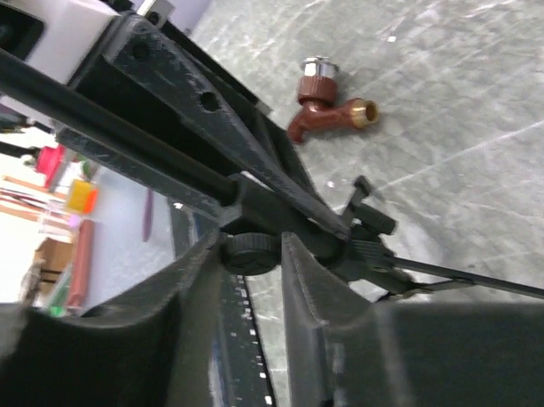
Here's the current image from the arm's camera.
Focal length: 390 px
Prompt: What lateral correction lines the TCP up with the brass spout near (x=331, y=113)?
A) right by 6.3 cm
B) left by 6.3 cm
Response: A

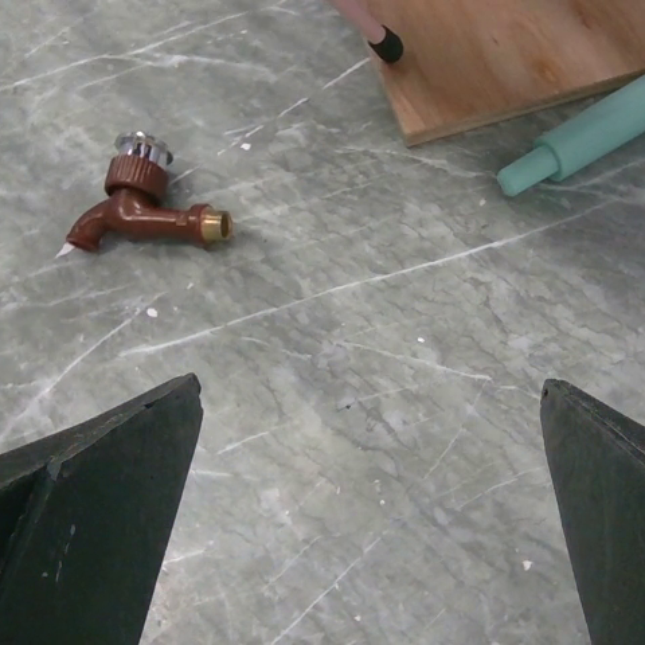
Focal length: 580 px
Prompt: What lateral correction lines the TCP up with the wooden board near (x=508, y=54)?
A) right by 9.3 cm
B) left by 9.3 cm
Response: A

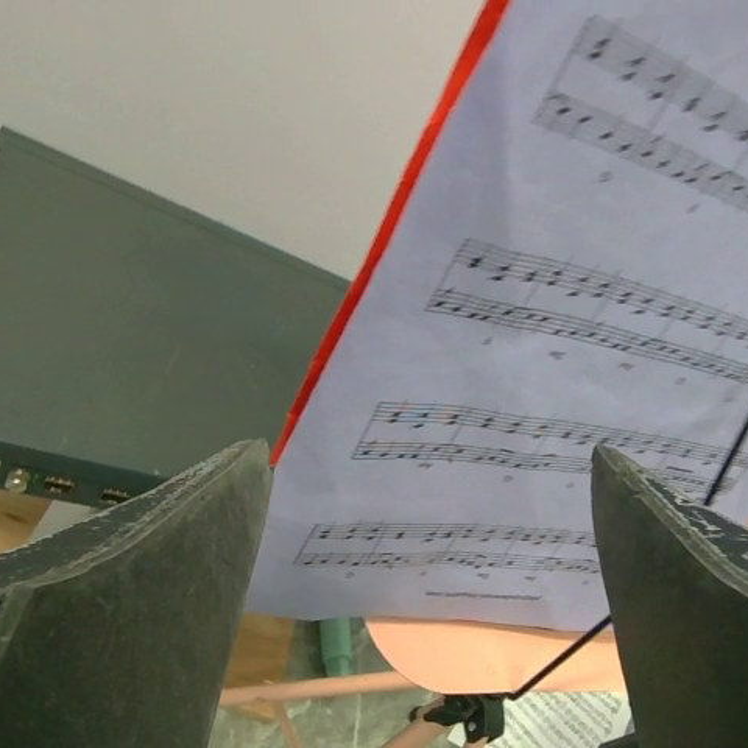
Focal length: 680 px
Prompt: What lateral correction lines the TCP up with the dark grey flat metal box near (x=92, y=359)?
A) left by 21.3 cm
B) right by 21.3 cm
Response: A

